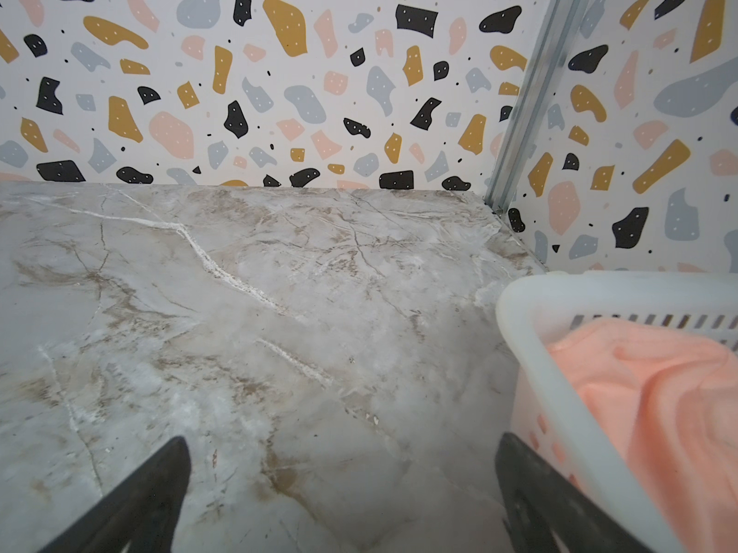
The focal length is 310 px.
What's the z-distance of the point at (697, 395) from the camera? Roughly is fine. About 151 millimetres from the camera.
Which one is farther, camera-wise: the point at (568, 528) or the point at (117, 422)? Probably the point at (117, 422).
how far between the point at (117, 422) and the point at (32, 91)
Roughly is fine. That's roughly 443 millimetres.
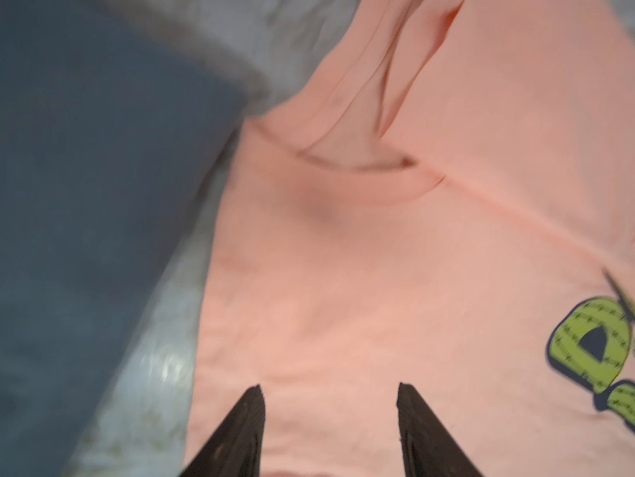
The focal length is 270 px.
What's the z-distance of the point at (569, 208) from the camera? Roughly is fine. About 175 millimetres from the camera.
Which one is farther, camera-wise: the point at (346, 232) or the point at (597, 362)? Probably the point at (597, 362).
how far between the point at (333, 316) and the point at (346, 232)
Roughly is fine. That's roughly 47 millimetres.
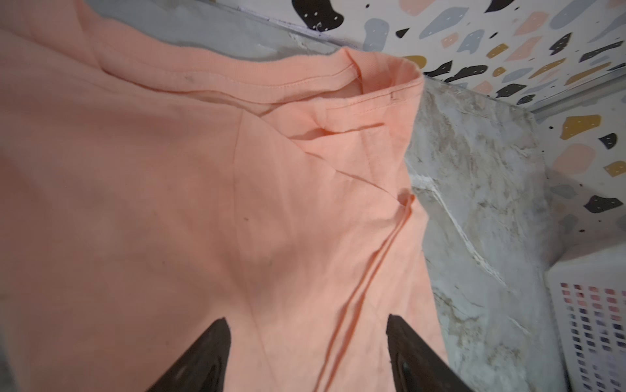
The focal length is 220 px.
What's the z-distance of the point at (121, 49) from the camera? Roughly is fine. About 103 millimetres from the camera.
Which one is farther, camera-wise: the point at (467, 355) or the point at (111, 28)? Probably the point at (467, 355).
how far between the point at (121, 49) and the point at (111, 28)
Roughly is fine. That's roughly 9 millimetres.
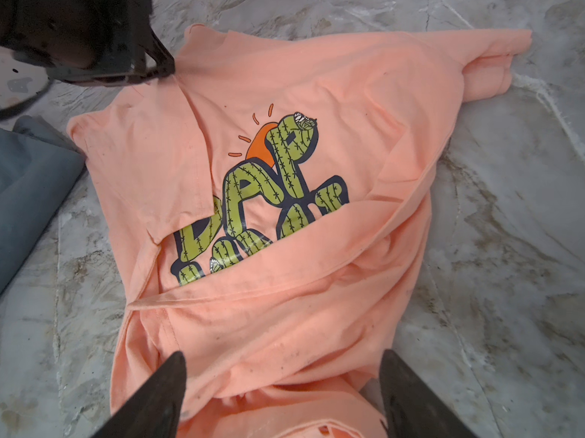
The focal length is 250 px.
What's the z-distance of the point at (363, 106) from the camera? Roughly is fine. About 243 millimetres from the camera.
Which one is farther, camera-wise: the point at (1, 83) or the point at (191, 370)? Probably the point at (1, 83).
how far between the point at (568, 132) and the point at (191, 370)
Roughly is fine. That's roughly 339 millimetres.
